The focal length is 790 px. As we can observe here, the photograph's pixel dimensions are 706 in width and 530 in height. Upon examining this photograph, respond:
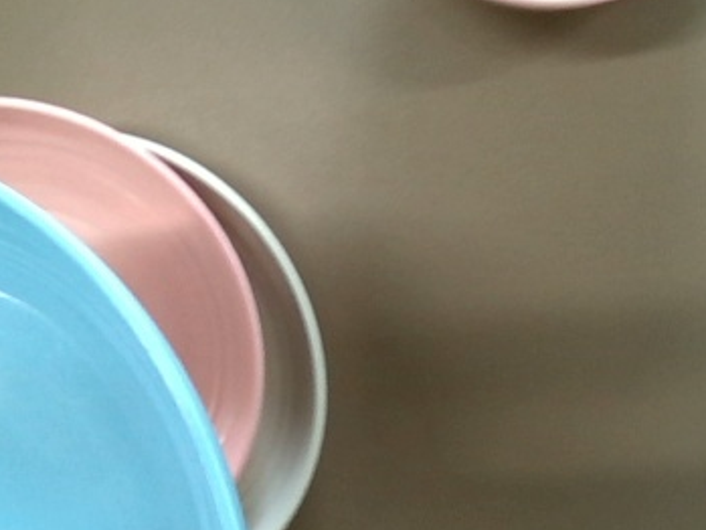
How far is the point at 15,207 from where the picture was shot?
14.9 centimetres

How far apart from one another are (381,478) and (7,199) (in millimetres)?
209

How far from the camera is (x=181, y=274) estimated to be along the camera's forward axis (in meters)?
0.30

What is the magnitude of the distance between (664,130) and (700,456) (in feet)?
0.40

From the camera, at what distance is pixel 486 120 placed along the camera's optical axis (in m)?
0.30

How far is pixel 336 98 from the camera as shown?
0.31 m

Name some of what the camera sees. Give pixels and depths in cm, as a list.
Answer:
- beige plate (294, 385): 30.5 cm
- pink plate (132, 243): 30.0 cm

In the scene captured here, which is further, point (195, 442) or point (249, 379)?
point (249, 379)

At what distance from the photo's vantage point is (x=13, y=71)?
0.33 meters

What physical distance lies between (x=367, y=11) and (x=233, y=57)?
0.05 metres

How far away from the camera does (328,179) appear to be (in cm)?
31.1

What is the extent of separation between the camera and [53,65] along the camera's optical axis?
1.065ft

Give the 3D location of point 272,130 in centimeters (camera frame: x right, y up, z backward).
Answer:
(-3.2, 5.2, -31.3)

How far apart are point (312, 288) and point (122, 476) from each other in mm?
165

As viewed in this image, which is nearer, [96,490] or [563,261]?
[96,490]

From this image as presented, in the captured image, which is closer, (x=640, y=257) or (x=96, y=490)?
(x=96, y=490)

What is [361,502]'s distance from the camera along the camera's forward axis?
1.038 feet

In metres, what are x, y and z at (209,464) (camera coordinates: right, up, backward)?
(-0.028, -0.039, -0.151)
